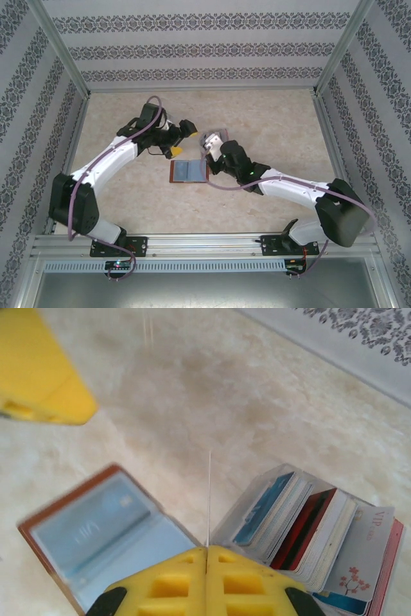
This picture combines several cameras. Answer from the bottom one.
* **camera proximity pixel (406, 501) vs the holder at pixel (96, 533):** The holder at pixel (96, 533)
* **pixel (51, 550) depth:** 0.21 m
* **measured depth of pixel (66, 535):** 0.22 m
